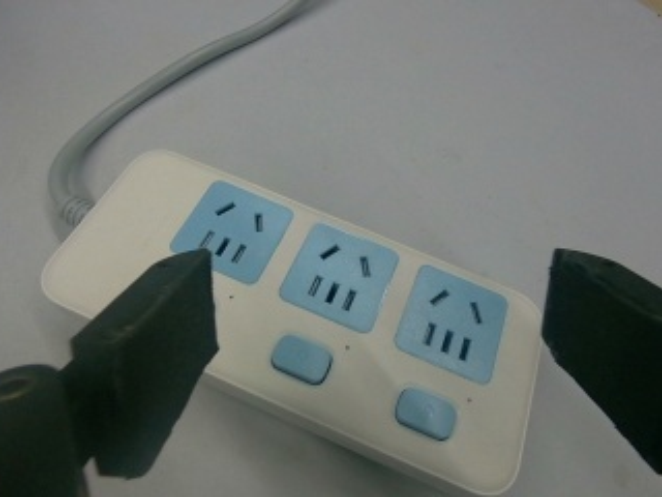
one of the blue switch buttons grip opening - 0.012 m
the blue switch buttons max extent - 0.018 m
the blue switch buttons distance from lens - 0.141 m
